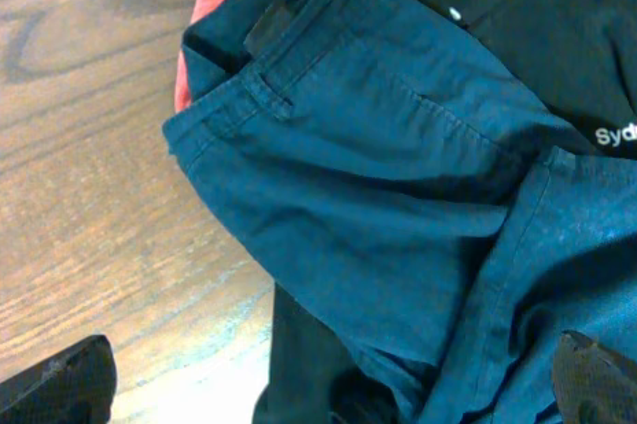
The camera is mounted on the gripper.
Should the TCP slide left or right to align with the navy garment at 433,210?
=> right
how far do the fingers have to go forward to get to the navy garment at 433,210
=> roughly 16.7 centimeters
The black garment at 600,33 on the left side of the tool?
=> no
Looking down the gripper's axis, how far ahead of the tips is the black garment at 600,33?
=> roughly 27.2 centimeters
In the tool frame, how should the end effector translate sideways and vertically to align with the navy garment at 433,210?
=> 6.0 centimeters right; 4.0 centimeters down
